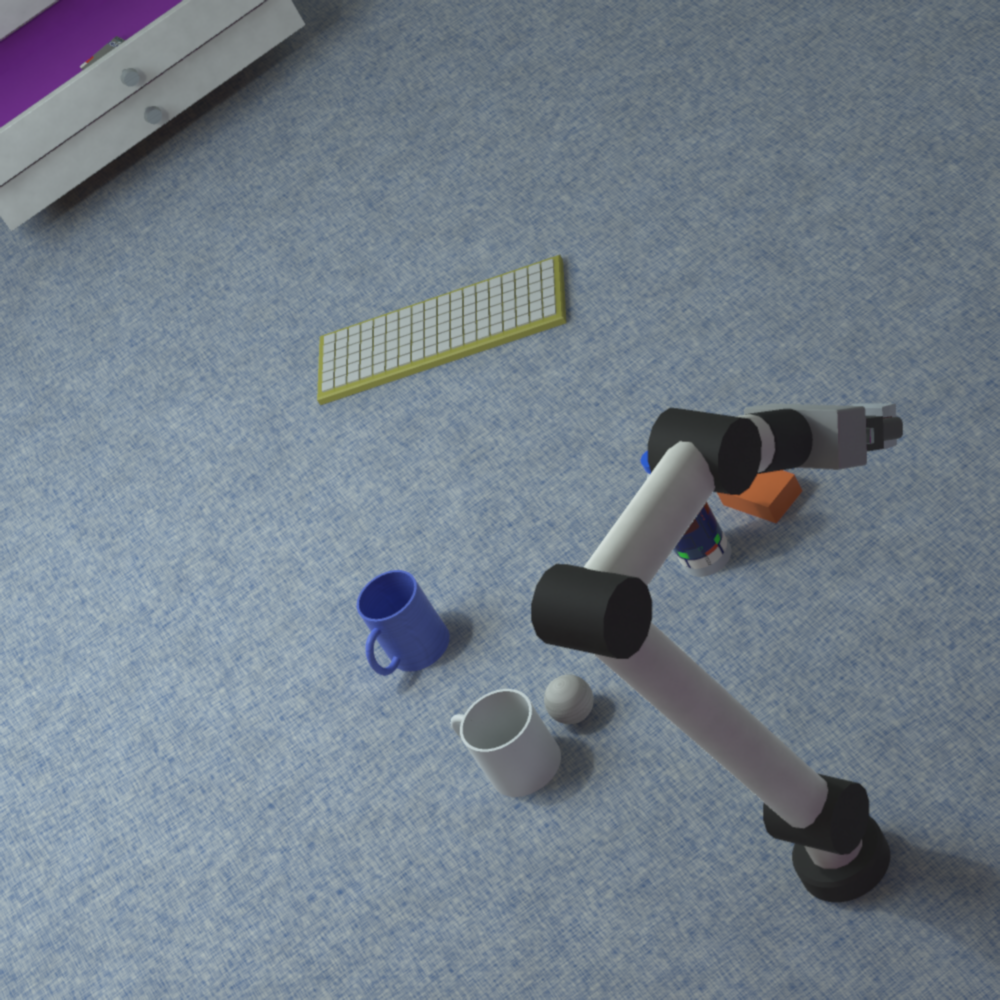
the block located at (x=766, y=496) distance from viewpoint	11 feet
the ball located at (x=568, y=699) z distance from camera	11 feet
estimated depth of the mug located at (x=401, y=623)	11 feet
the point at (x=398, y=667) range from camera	12 feet
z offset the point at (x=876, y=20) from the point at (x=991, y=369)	2 feet
